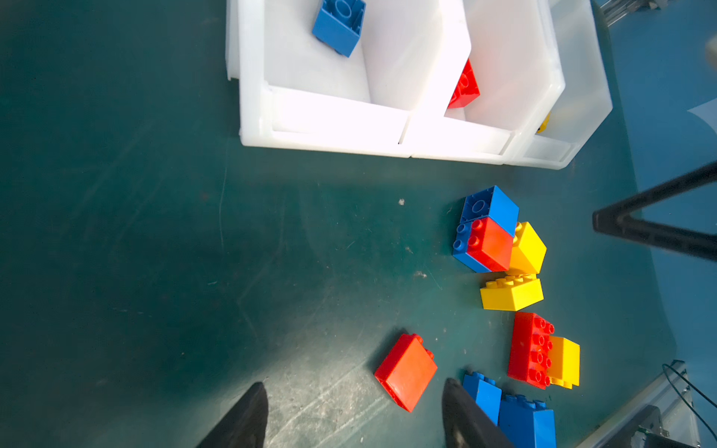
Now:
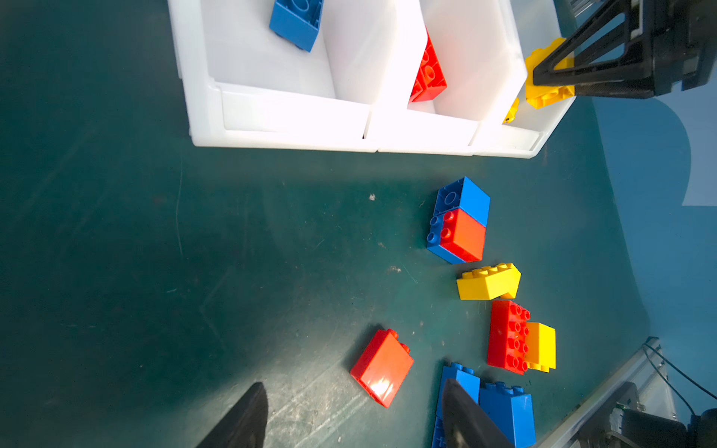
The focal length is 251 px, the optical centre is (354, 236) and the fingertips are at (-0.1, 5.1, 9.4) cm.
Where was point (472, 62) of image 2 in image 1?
[508, 71]
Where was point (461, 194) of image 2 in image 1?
[490, 202]
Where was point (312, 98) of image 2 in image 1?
[355, 103]
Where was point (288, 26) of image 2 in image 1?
[330, 31]
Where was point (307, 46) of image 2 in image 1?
[347, 52]
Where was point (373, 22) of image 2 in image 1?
[417, 30]
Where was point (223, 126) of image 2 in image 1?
[271, 127]
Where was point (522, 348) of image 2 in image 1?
[545, 362]
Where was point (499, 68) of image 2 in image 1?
[536, 78]
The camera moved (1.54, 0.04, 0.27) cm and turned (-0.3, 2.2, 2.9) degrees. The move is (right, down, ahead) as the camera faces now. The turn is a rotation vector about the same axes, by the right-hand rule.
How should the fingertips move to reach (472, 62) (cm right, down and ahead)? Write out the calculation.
Same point in image 1: (508, 71)
Lens distortion: small
With the camera's turn undone = (508, 71) rotated by (0.3, -2.2, -2.9) degrees = (487, 66)
Parallax in x = 487 - 472 = 15 px
Pixels from centre = 487 - 354 = 133 px
Depth = (focal length × move right - pixels from centre × move ahead) / parallax = (251 × 1.54 - 133 × 0.27) / 15 = (386.54 - 35.91) / 15 = 350.63 / 15 = 23.4 cm
Right of the camera ≈ 11.1 cm
Down from the camera ≈ -15.2 cm
Offset = (right, down, depth) - fingertips = (11.1, -15.2, 23.4) - (-0.1, 5.1, 9.4) = (11.2, -20.3, 14.0) cm
Would the fingertips close on that exact spot? no
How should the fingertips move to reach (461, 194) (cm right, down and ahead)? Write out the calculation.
Same point in image 1: (490, 202)
Lens distortion: small
With the camera's turn undone = (490, 202) rotated by (0.3, -2.2, -2.9) degrees = (476, 195)
Parallax in x = 476 - 461 = 15 px
Pixels from centre = 476 - 354 = 122 px
Depth = (focal length × move right - pixels from centre × move ahead) / parallax = (251 × 1.54 - 122 × 0.27) / 15 = (386.54 - 32.94) / 15 = 353.6 / 15 = 23.6 cm
Right of the camera ≈ 10.0 cm
Down from the camera ≈ -3.7 cm
Offset = (right, down, depth) - fingertips = (10.0, -3.7, 23.6) - (-0.1, 5.1, 9.4) = (10.1, -8.8, 14.2) cm
Would the fingertips close on that exact spot? no
